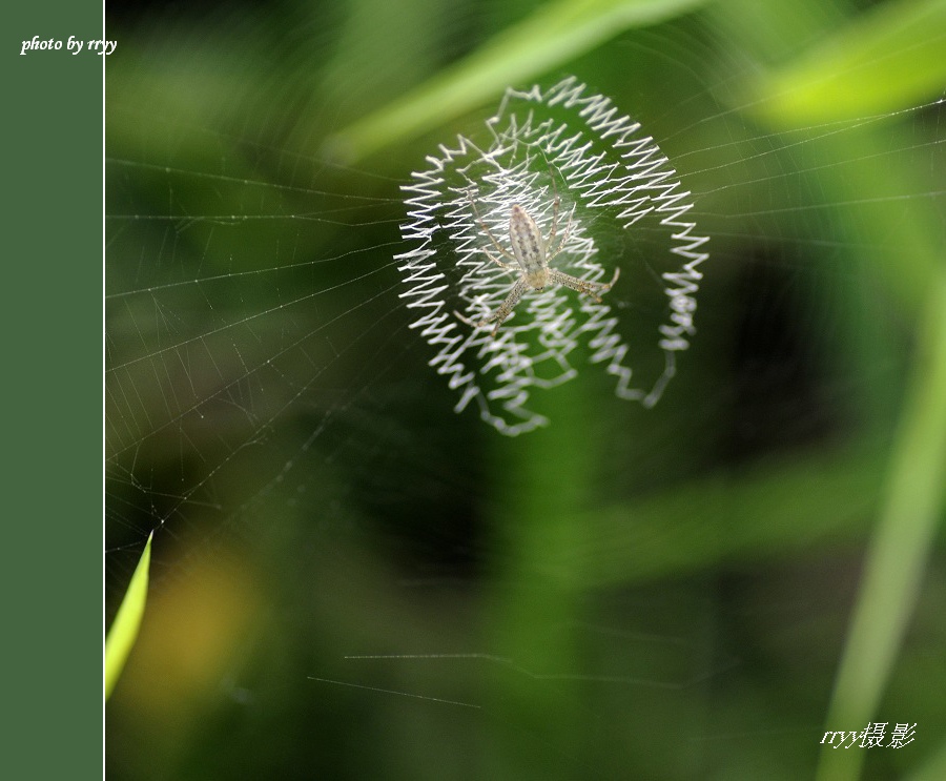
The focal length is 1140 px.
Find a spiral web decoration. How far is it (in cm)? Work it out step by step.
Location: (598, 241)
Endpoints: (529, 430), (573, 77)
Size in pixels = sqrt((573 - 529)**2 + (430 - 77)**2) = 356 px
Real size ~ 2.9 cm
Distance from the camera = focal length * real size / size in pixels = 1140 * 2.9 / 356 = 9.3 cm
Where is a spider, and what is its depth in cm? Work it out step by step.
Location: (533, 261)
Endpoints: (455, 311), (619, 269)
Size in pixels = sqrt((619 - 455)**2 + (311 - 269)**2) = 169 px
Real size ~ 1.4 cm
Distance from the camera = focal length * real size / size in pixels = 1140 * 1.4 / 169 = 9.4 cm
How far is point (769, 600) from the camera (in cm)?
10.0
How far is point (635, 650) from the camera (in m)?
0.099
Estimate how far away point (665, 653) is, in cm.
9.9
